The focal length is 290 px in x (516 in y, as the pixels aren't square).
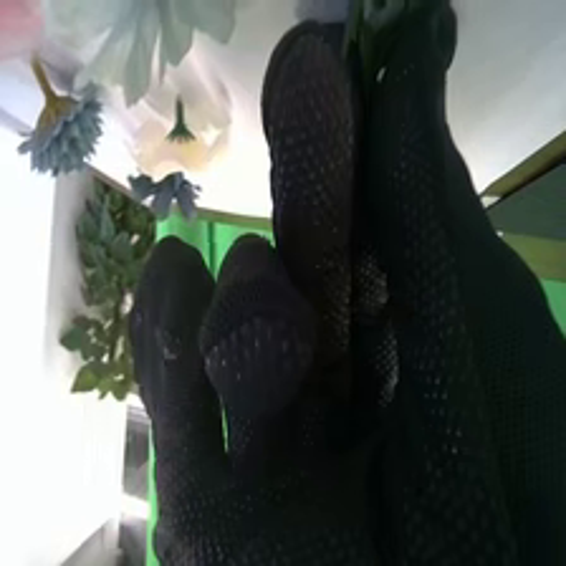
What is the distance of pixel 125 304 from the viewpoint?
2.745m

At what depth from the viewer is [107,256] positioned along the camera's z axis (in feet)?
8.482
